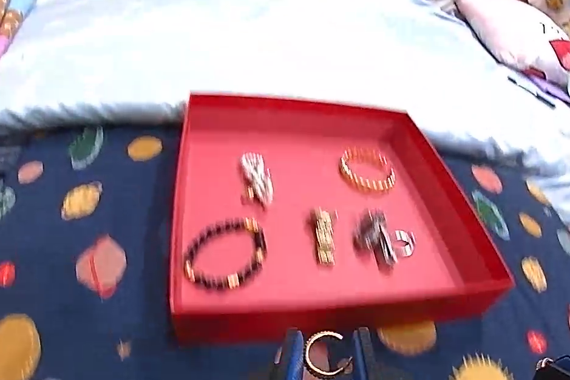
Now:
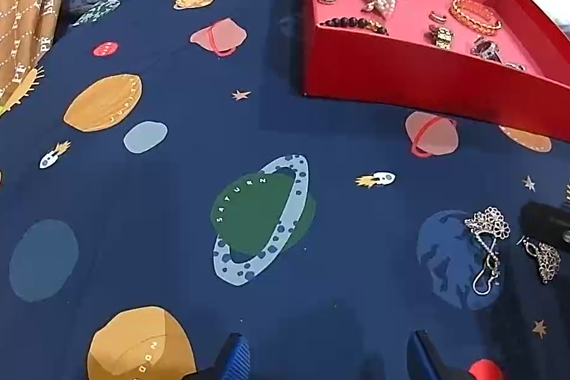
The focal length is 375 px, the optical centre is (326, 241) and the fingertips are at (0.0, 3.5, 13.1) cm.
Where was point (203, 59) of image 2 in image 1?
[87, 303]
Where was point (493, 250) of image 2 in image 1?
out of view
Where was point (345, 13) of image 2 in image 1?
[224, 208]
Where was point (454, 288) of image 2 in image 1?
out of view
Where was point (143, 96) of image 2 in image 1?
[43, 349]
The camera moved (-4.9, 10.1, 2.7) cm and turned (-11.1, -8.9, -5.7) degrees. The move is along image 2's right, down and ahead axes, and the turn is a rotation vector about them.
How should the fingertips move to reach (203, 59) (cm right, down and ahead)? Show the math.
Same point in image 1: (87, 303)
Lens distortion: too large to triangulate
Estimated depth: about 21.7 cm
Right of the camera: about -8.1 cm
Down from the camera: about -12.0 cm
Offset = (right, down, depth) - fingertips = (-8.1, -12.0, 21.7) - (0.0, 3.5, 13.1) = (-8.1, -15.5, 8.6) cm
Between the fingers? no
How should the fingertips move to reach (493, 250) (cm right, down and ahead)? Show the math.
Same point in image 1: out of view, so can't triangulate
Estimated depth: about 18.2 cm
Right of the camera: about 8.8 cm
Down from the camera: about 0.5 cm
Offset = (right, down, depth) - fingertips = (8.8, 0.5, 18.2) - (0.0, 3.5, 13.1) = (8.8, -3.0, 5.1) cm
Between the fingers? no
